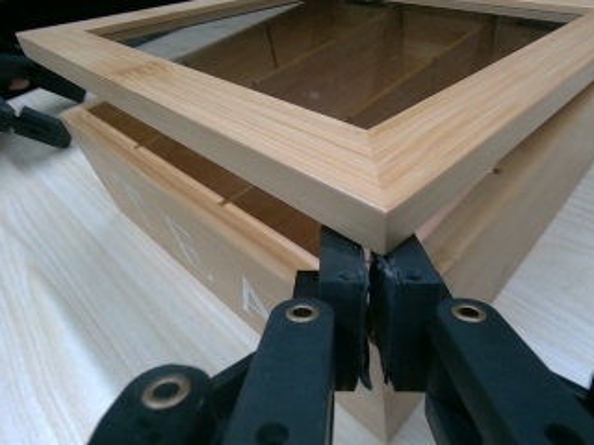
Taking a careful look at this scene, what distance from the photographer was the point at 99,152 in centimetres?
22.2

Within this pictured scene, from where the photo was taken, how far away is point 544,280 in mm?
186

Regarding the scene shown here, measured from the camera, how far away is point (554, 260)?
192 millimetres

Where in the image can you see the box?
[214, 251]

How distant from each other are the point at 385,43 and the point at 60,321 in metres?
0.270

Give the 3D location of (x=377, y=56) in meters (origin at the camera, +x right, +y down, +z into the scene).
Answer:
(0.058, -0.119, 0.284)

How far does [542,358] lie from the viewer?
16.0 cm

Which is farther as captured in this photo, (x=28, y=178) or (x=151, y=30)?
(x=28, y=178)

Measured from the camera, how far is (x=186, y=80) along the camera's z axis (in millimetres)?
159

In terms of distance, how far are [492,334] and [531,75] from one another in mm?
106

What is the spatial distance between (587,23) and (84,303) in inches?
11.65

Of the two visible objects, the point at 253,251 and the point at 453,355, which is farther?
the point at 253,251

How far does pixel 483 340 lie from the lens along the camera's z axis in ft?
0.199

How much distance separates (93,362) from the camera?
20.3cm

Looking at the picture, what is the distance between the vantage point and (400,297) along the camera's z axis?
2.82 inches

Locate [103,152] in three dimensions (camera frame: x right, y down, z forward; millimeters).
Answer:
(-99, -36, 214)

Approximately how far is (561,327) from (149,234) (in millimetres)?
228

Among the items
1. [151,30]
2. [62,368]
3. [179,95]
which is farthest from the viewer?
[151,30]
